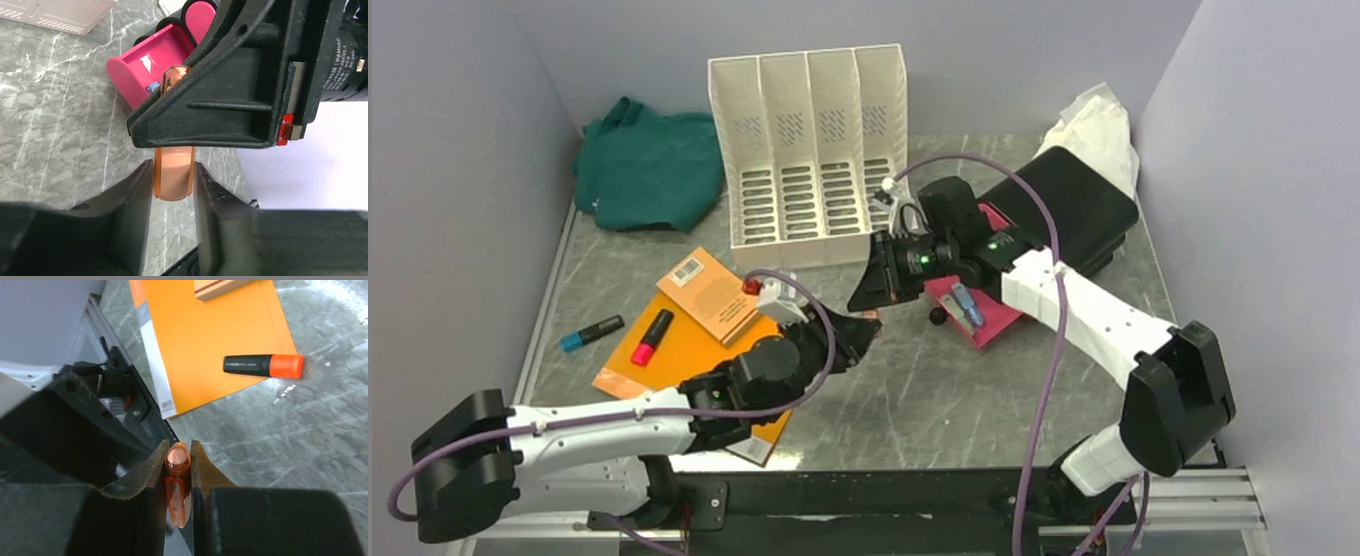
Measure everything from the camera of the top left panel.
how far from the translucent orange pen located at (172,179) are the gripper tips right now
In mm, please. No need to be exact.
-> 12 mm
